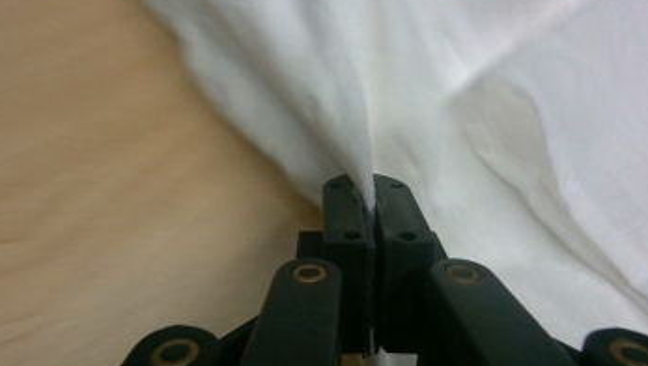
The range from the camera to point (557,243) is 14 centimeters.
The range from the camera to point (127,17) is 17 centimeters.
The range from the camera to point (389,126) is 15 centimeters.
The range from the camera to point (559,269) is 13 centimeters.
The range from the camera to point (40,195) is 13 centimeters.
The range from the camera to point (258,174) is 14 centimeters.
